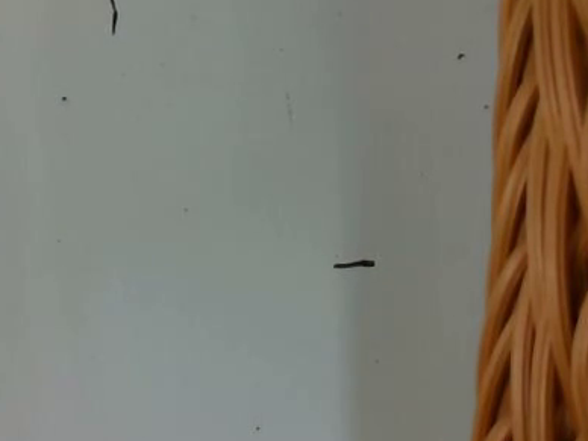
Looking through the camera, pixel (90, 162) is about 23.7 centimeters away.
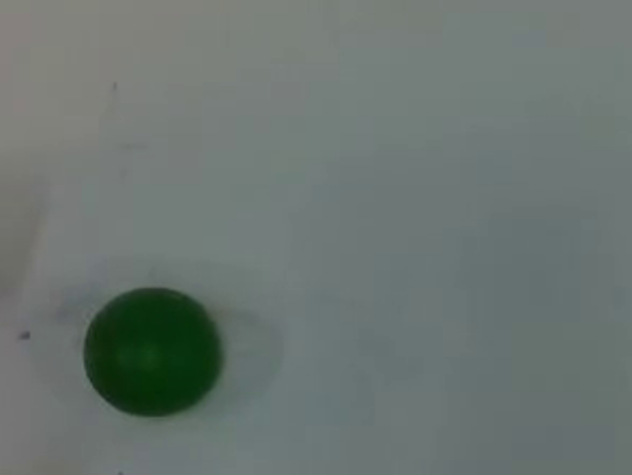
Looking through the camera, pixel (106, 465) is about 44.2 centimeters away.
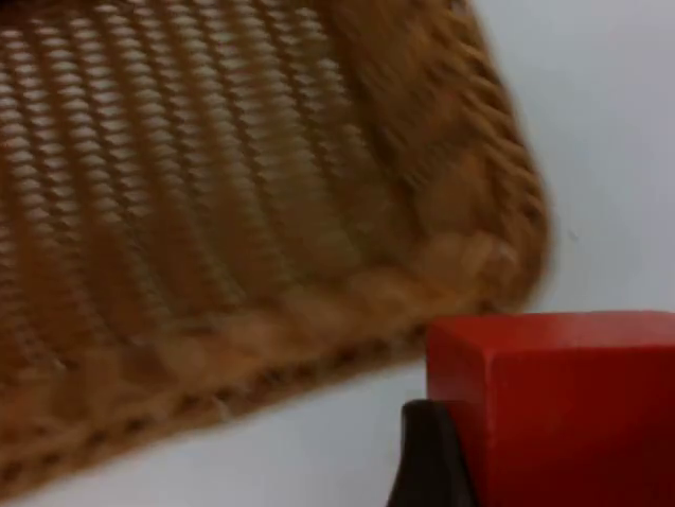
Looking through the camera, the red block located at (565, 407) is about 8.3 centimeters away.
